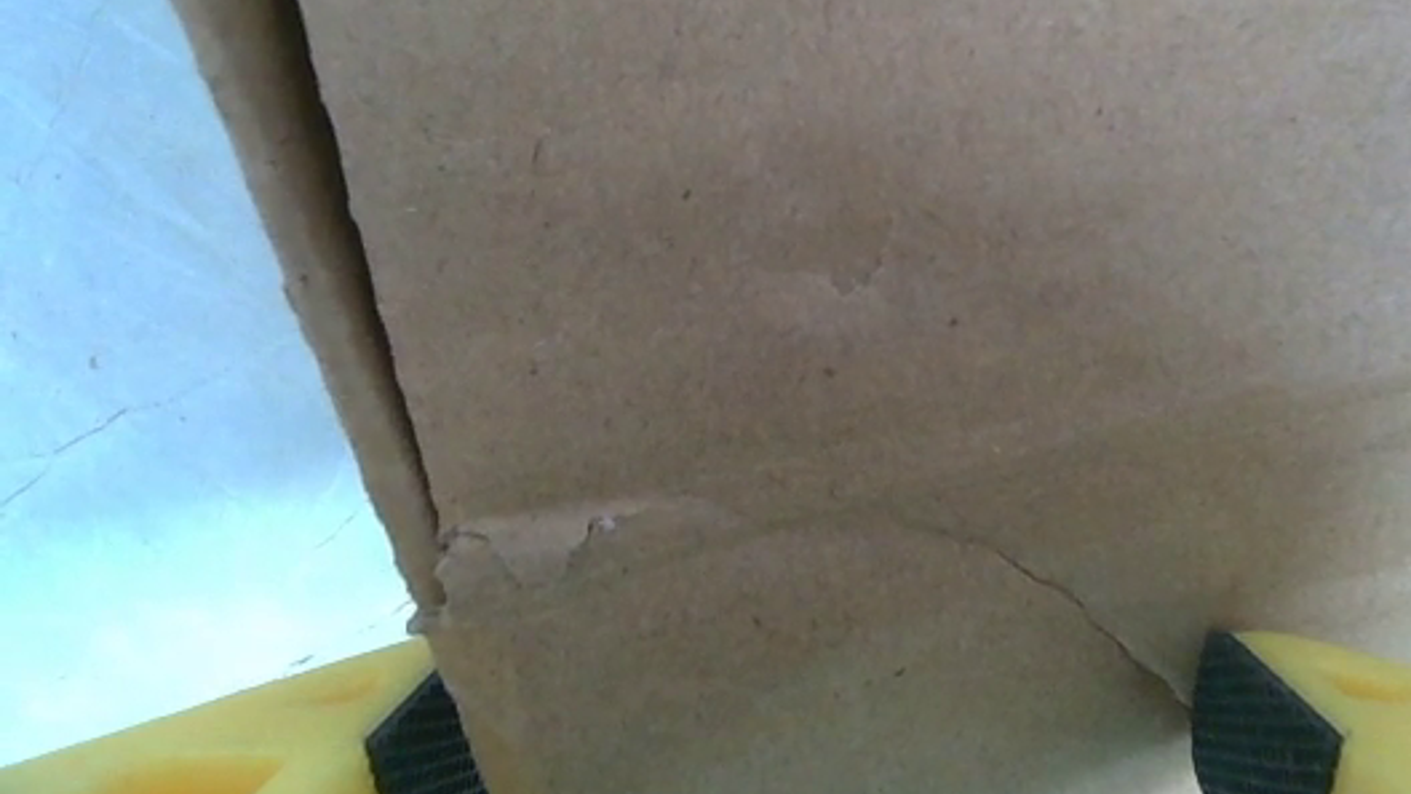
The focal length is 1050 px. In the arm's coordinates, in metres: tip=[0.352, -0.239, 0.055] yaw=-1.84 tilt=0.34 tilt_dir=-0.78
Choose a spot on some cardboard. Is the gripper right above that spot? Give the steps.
Cardboard: at (1019, 167)
Where the gripper would land: (849, 689)
Gap right in the picture ≈ 0.009 m
Gap up in the picture ≈ 0.046 m
Picture right, in the arm's axes = (cos(yaw), sin(yaw)) = (cos(-1.84), sin(-1.84)) = (-0.266, -0.964)
Picture up, in the arm's axes = (-sin(yaw), cos(yaw)) = (0.964, -0.266)
Move = gap right · picture right + gap up · picture up = 0.009 · (-0.266, -0.964) + 0.046 · (0.964, -0.266) = (0.042, -0.021) m
Goal = tip + move = (0.352, -0.239) + (0.042, -0.021) = (0.394, -0.260) m
Length of the move = √(0.042² + (-0.021)²) = 0.047 m
Lined up (within 0.02 m)? 0.047 ≥ 0.02, so no
